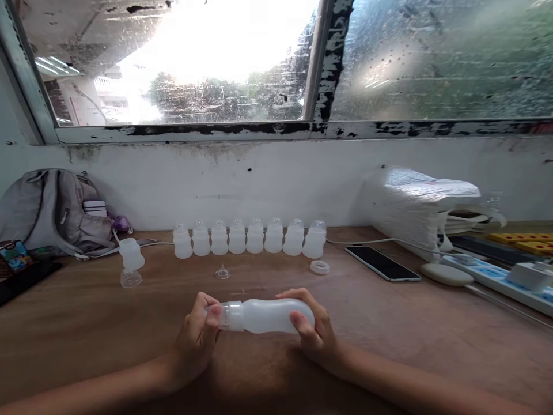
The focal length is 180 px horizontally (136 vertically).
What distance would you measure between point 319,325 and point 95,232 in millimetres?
640

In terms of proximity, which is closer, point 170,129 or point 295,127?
point 170,129

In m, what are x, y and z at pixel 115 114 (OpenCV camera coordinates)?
(-6.366, -5.073, 5.843)

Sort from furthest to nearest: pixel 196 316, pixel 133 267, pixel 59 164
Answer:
pixel 59 164 > pixel 133 267 > pixel 196 316

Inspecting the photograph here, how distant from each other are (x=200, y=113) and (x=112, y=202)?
520mm

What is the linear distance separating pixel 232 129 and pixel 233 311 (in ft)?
2.098

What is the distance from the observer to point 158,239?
21.70 inches

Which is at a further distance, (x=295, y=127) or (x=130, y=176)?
(x=295, y=127)

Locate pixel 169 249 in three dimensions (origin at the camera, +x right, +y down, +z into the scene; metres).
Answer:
(-0.331, 0.176, 0.503)

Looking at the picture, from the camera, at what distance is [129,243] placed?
36.1 centimetres

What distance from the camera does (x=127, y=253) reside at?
355 millimetres

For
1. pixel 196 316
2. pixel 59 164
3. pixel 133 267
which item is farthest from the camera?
pixel 59 164

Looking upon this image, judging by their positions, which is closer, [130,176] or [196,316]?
[196,316]

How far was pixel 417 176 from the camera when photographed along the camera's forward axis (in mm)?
713

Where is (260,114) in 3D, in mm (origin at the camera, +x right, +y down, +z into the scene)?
(-55, -403, 613)

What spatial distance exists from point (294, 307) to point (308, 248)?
30.4 centimetres

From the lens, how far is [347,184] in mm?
781

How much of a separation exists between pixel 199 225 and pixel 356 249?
1.560 feet

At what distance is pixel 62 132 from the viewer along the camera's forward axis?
1.389 feet

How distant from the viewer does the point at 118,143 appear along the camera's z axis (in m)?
0.474

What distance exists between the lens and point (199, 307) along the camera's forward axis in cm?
23.7

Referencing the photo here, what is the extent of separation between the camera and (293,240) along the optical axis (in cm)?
55.2

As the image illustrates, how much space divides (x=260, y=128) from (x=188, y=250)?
0.562 meters
